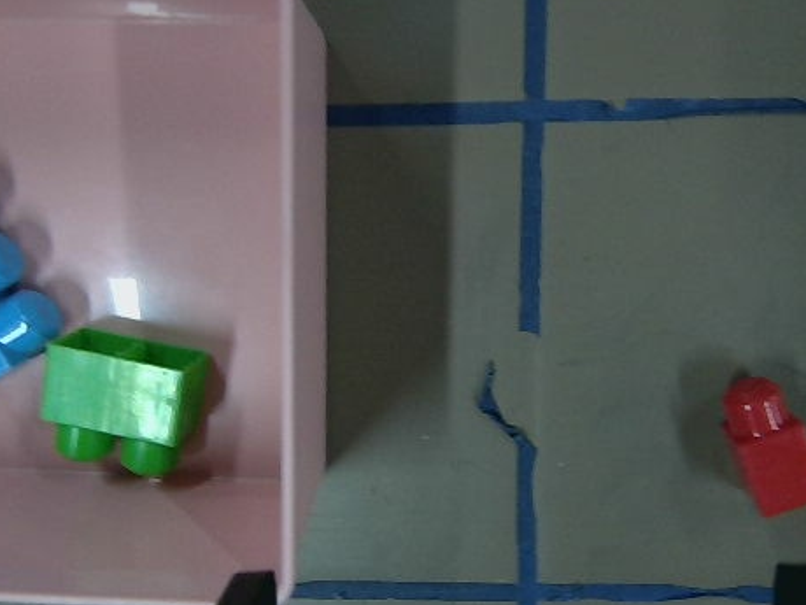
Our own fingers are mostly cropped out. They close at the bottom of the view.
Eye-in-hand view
side offset from the fingertips to the red block at (770, 441): 12.5 cm to the right
the red block at (770, 441) forward offset from the fingertips along the tool axis: 20.0 cm
